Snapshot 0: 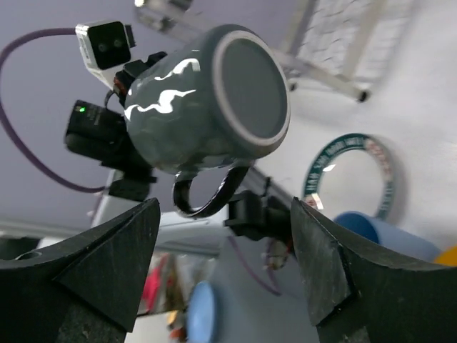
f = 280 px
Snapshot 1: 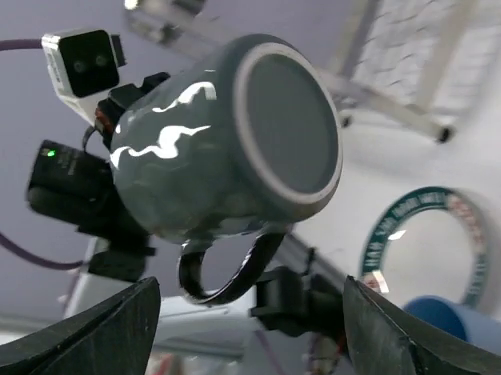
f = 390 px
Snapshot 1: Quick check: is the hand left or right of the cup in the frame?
left
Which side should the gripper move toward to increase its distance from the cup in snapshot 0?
left
